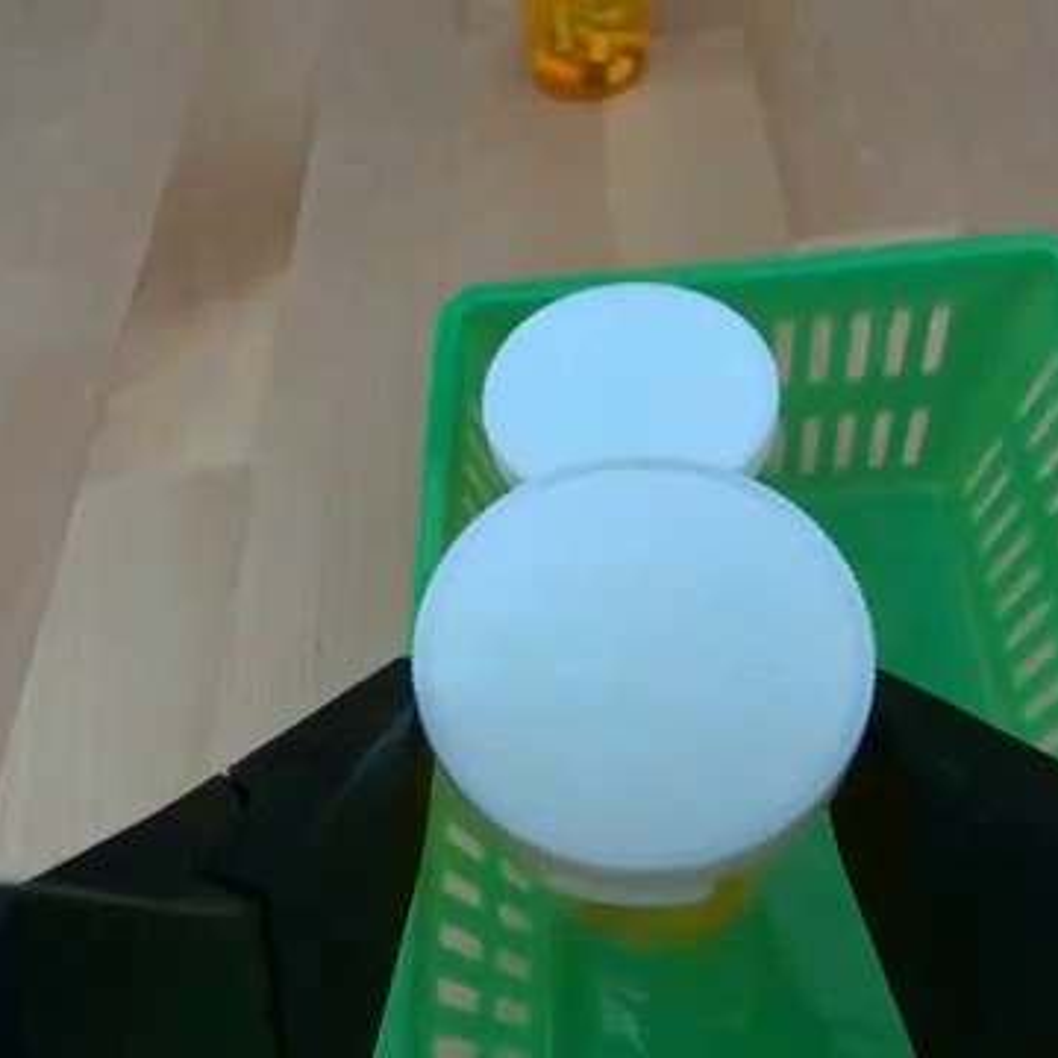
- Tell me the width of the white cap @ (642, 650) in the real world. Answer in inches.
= 1.7
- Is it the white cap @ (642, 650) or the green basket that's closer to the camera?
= white cap
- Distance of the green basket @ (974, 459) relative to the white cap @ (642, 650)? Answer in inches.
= 5.0
